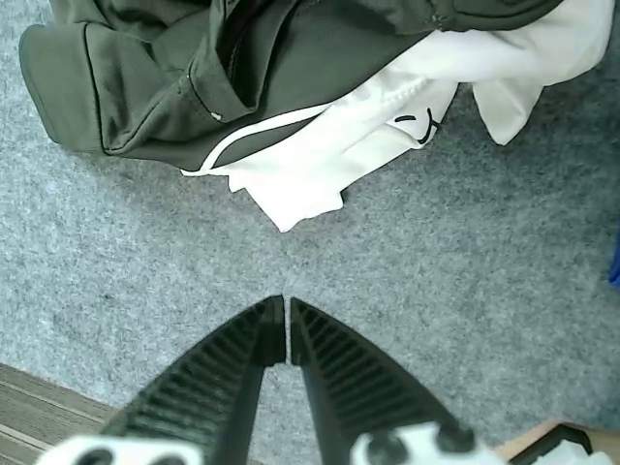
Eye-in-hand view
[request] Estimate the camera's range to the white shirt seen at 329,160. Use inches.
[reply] roughly 8.5 in
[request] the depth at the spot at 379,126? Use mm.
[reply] roughly 202 mm
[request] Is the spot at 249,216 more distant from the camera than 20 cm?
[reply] yes
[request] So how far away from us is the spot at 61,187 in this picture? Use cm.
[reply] roughly 28.3 cm
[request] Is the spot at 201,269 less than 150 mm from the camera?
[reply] no
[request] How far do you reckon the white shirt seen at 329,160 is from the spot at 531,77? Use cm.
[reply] roughly 9.3 cm
